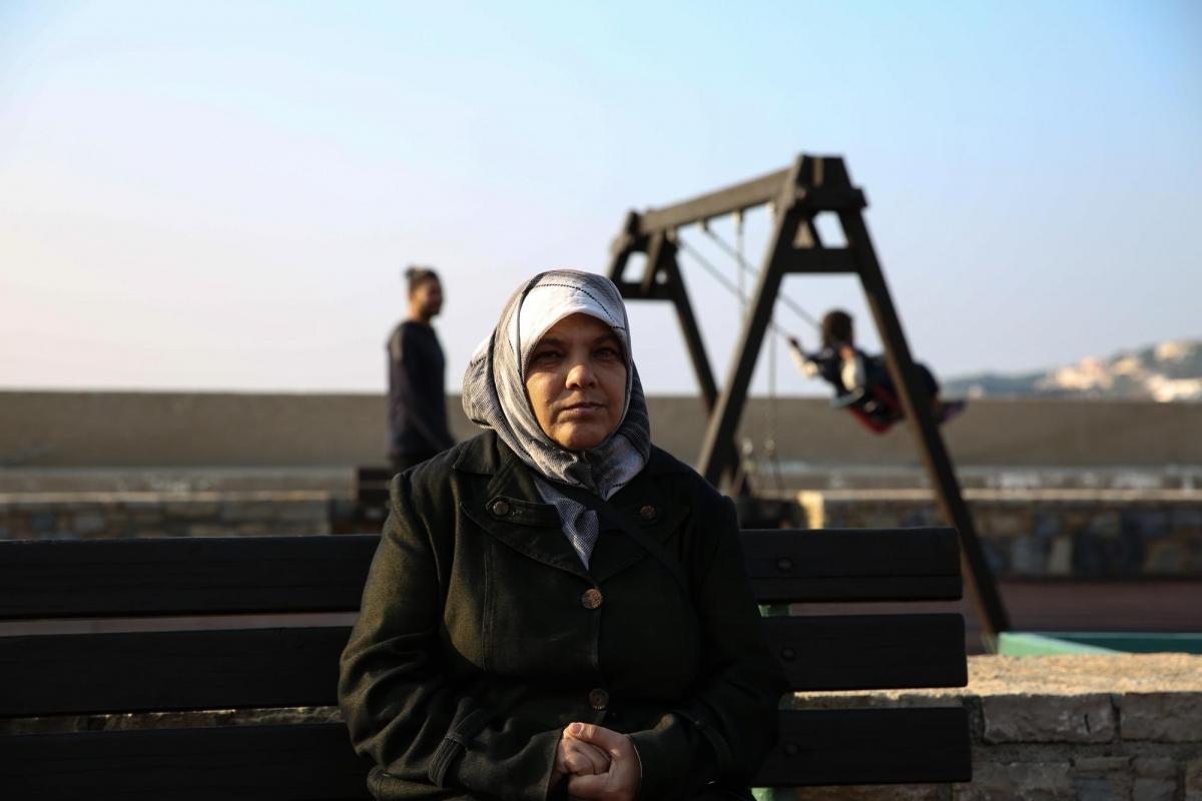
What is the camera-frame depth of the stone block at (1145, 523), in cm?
1053.9
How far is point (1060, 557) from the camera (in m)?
10.55
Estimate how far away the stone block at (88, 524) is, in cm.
1037.5
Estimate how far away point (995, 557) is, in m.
10.55
